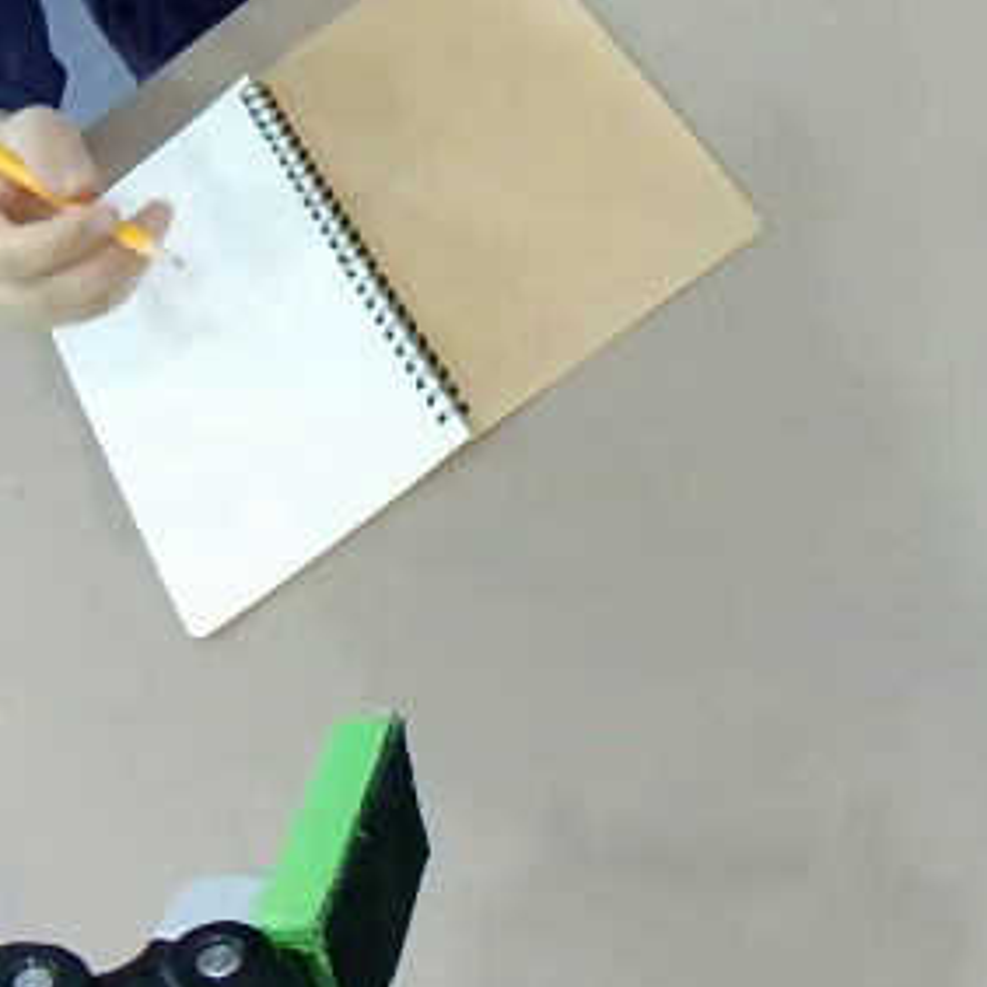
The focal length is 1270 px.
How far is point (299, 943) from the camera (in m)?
0.098
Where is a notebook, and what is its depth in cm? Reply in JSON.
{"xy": [449, 197], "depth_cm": 51.4}
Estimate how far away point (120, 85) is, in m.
1.732
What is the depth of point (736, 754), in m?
0.420
